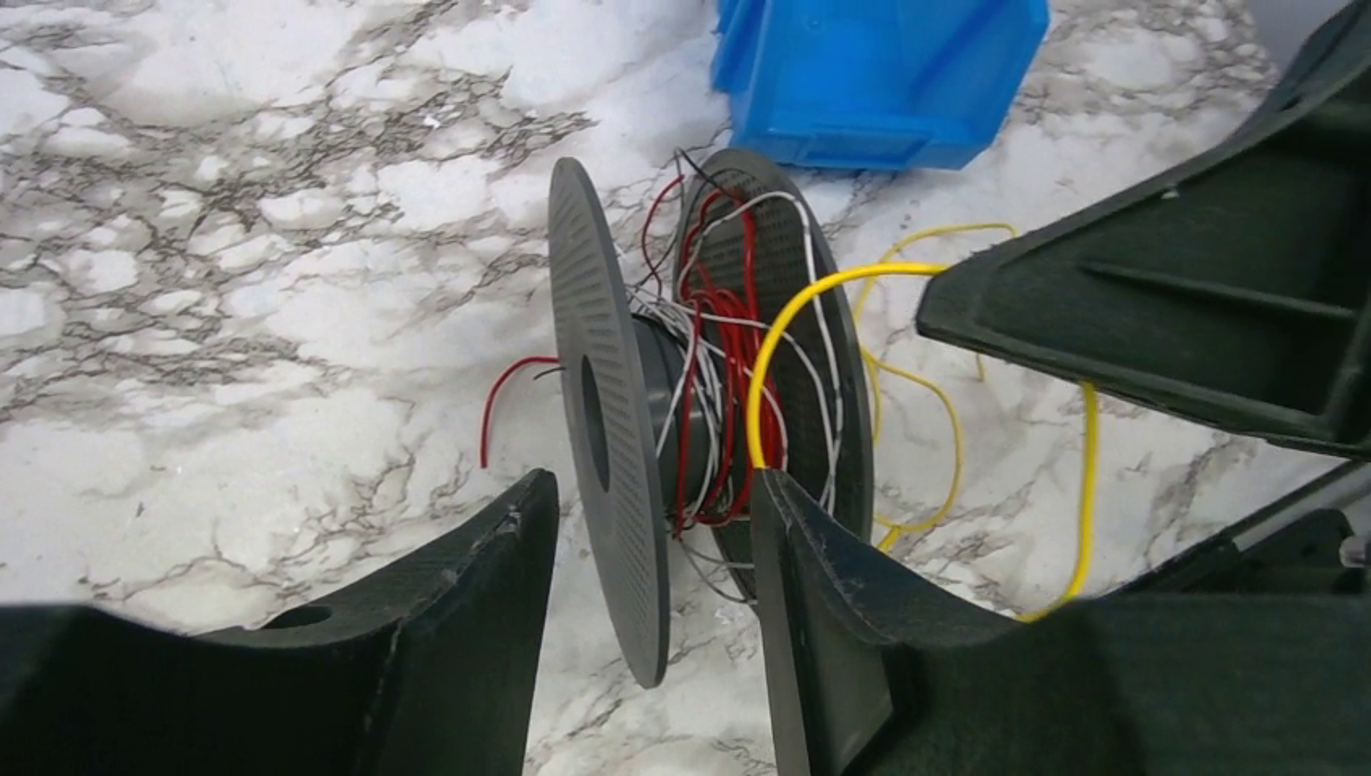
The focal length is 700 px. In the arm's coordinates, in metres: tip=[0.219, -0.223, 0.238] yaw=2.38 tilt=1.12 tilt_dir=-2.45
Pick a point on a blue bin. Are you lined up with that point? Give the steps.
Blue bin: at (869, 84)
Going straight down, the gripper lands at: (623, 502)
Gap right in the image ≈ 0.182 m
Gap up in the image ≈ 0.288 m
Image right, in the arm's axes = (cos(yaw), sin(yaw)) = (cos(2.38), sin(2.38)) = (-0.724, 0.690)
Image up, in the arm's axes = (-sin(yaw), cos(yaw)) = (-0.690, -0.724)
Move = gap right * image right + gap up * image up = 0.182 * (-0.724, 0.690) + 0.288 * (-0.690, -0.724) = (-0.330, -0.083) m
Target = tip + move = (0.219, -0.223) + (-0.330, -0.083) = (-0.111, -0.306) m
Length of the move = sqrt((-0.330)^2 + (-0.083)^2) = 0.340 m
Lined up (within 0.02 m)? 0.340 >= 0.02, so no
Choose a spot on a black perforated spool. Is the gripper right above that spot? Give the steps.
Black perforated spool: at (739, 170)
Going straight down, the gripper lands at: (623, 502)
Gap right in the image ≈ 0.045 m
Gap up in the image ≈ 0.124 m
Image right, in the arm's axes = (cos(yaw), sin(yaw)) = (cos(2.38), sin(2.38)) = (-0.724, 0.690)
Image up, in the arm's axes = (-sin(yaw), cos(yaw)) = (-0.690, -0.724)
Move = gap right * image right + gap up * image up = 0.045 * (-0.724, 0.690) + 0.124 * (-0.690, -0.724) = (-0.118, -0.059) m
Target = tip + move = (0.219, -0.223) + (-0.118, -0.059) = (0.101, -0.282) m
Length of the move = sqrt((-0.118)^2 + (-0.059)^2) = 0.132 m
Lined up (within 0.02 m)? 0.132 >= 0.02, so no
